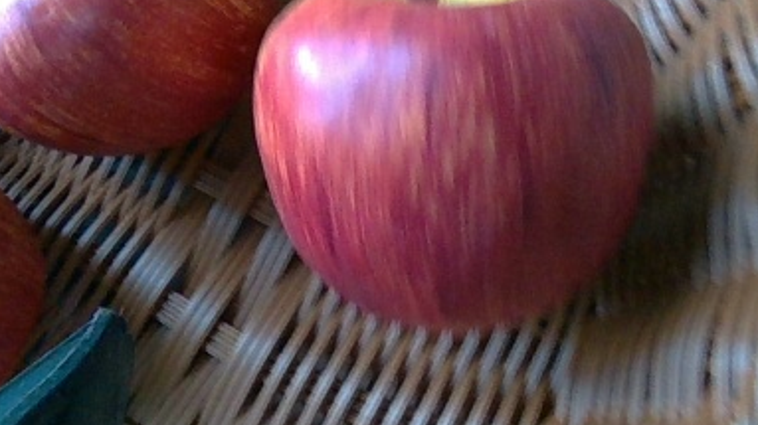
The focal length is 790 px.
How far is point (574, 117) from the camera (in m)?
0.124
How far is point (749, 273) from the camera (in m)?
0.131
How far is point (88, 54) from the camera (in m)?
0.156
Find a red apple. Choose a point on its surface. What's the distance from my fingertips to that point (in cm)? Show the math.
Where the fingertips would meet: pixel (441, 340), depth ≈ 10.2 cm
Red apple: pixel (456, 105), depth ≈ 11.9 cm
Forward = object depth - fingertip depth = 11.9 - 10.2 = 1.7 cm
Right of the fingertips ≈ 0.4 cm
Down from the fingertips ≈ -3.2 cm
Straight-line distance = sqrt(forward^2 + right^2 + down^2) = sqrt(1.7^2 + 0.4^2 + (-3.2)^2) = 3.6 cm
